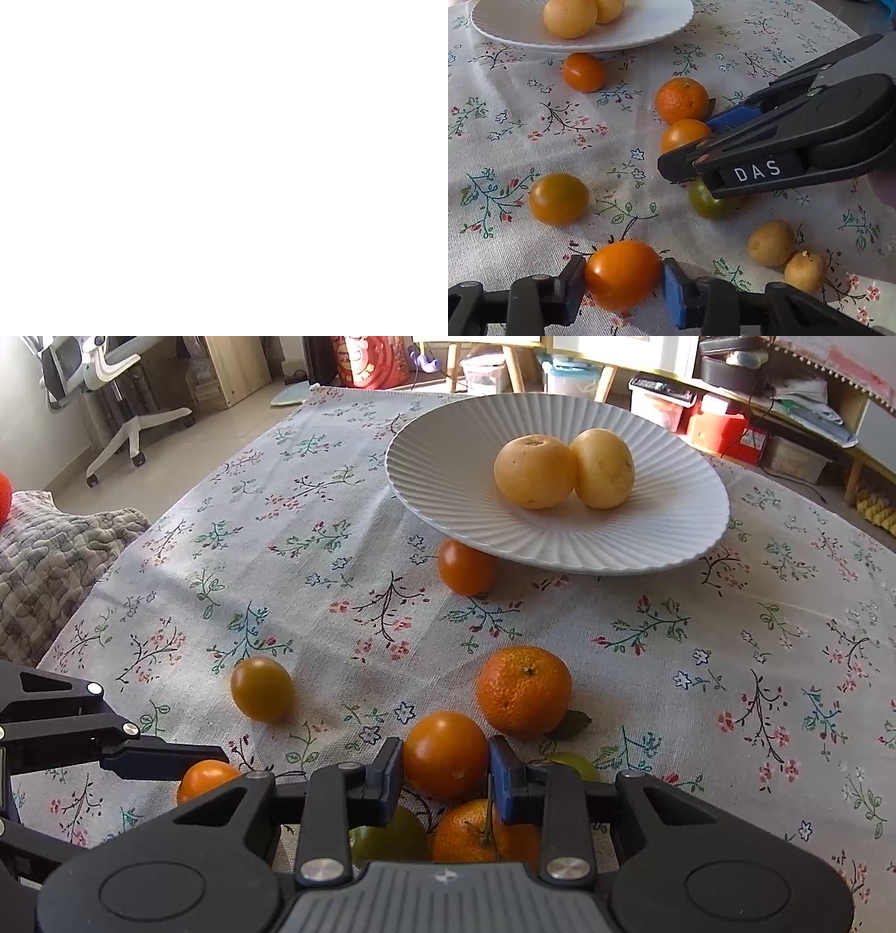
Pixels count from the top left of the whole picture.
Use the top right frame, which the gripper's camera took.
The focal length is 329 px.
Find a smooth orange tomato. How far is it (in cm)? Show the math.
Pixel: (623, 275)
Edges: (589, 293), (658, 255)
Apparent size = √((658 − 589)² + (293 − 255)²) = 79 px
True size ≈ 3.4 cm
Distance from the camera = focal length × true size ÷ apparent size = 329 × 3.4 ÷ 79 = 14.2 cm
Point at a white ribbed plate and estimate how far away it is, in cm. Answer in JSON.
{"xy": [660, 15], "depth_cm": 28.5}
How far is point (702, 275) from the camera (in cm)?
16.8
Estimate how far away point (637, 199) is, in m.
0.19
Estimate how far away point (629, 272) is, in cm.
13.2
